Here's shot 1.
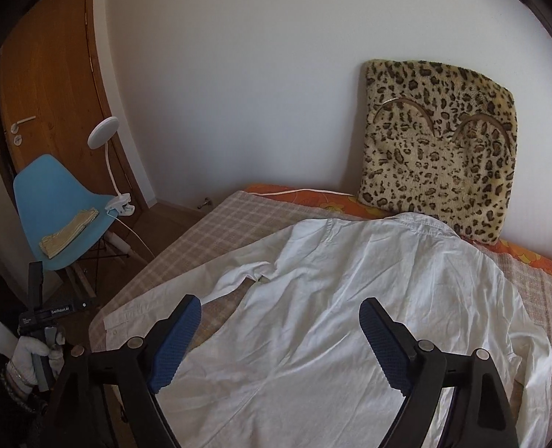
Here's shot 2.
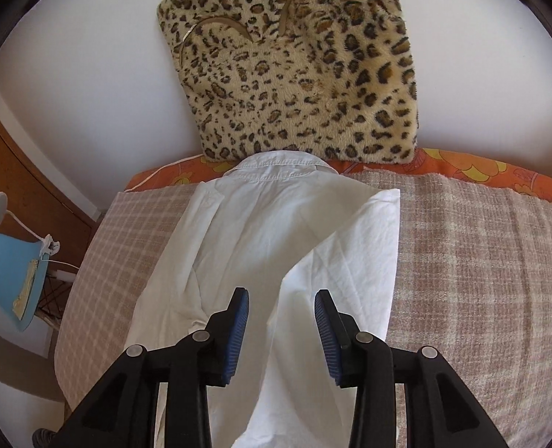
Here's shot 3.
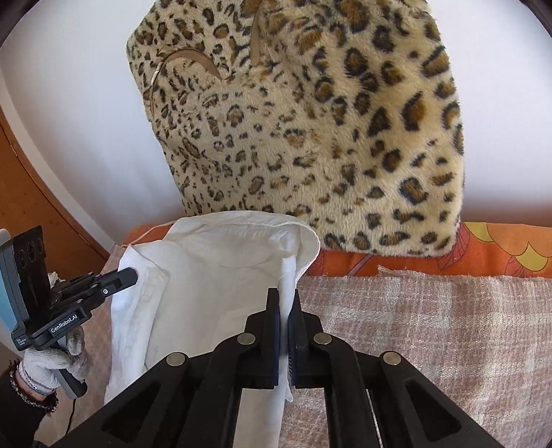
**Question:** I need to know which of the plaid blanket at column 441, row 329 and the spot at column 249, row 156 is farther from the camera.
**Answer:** The spot at column 249, row 156

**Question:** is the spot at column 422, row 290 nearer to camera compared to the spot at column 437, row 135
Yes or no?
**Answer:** No

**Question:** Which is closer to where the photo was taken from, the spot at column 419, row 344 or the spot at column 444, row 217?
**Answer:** The spot at column 419, row 344

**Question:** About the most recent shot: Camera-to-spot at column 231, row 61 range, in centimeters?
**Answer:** About 17.3 cm

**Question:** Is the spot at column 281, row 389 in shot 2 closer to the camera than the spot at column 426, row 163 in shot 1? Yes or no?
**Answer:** Yes

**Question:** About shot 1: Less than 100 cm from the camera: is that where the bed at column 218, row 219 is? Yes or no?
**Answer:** Yes

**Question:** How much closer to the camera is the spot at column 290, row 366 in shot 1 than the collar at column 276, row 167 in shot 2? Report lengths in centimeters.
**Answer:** 10.4 cm

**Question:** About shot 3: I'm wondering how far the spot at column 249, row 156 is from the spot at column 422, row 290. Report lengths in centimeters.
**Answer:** About 20.2 cm

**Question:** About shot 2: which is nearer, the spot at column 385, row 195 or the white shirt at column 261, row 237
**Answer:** The spot at column 385, row 195

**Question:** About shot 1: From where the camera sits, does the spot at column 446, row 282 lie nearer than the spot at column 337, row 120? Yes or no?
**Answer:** Yes

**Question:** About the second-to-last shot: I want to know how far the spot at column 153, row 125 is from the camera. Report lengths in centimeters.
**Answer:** About 48.6 cm

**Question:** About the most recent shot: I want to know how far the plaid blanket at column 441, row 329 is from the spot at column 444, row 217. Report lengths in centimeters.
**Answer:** About 8.6 cm

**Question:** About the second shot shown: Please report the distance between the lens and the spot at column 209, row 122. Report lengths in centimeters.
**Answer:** About 35.0 cm

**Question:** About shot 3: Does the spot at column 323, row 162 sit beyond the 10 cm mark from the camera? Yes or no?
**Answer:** Yes

